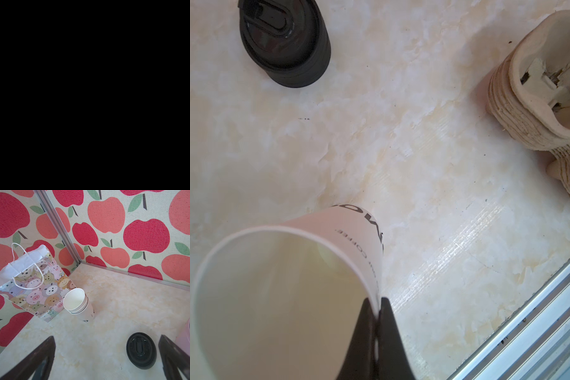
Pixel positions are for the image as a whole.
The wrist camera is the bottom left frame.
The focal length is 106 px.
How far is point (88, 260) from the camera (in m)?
0.760
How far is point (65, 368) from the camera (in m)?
0.390
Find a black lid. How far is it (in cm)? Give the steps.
Pixel: (141, 350)
Edges: (127, 355), (155, 346)
Size in the image = sqrt((155 - 127)**2 + (355 - 346)**2) = 29 px
Real size ~ 8.8 cm
Distance = focal length * real size / size in the image = 106 * 8.8 / 29 = 32.2 cm
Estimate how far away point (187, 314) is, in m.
0.389
